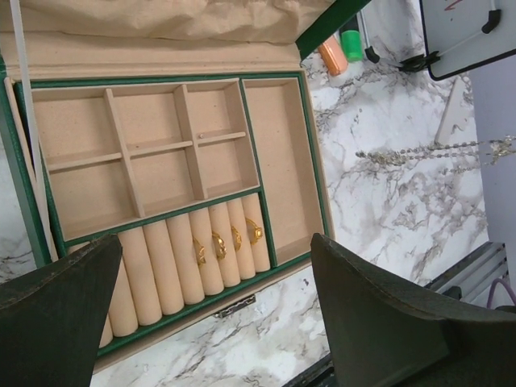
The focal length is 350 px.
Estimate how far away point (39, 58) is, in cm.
18.3
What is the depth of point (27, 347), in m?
0.080
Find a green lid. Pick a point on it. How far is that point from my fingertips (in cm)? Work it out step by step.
Where the fingertips would meet: pixel (214, 242), depth ≈ 14.9 cm
Green lid: pixel (350, 36), depth ≈ 42.0 cm
Ahead = object depth - fingertip depth = 42.0 - 14.9 = 27.1 cm
Right of the fingertips ≈ 15.1 cm
Down from the fingertips ≈ -21.4 cm
Total distance = √(ahead² + right² + down²) = √(27.1² + 15.1² + (-21.4)²) = 37.7 cm
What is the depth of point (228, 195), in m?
0.254
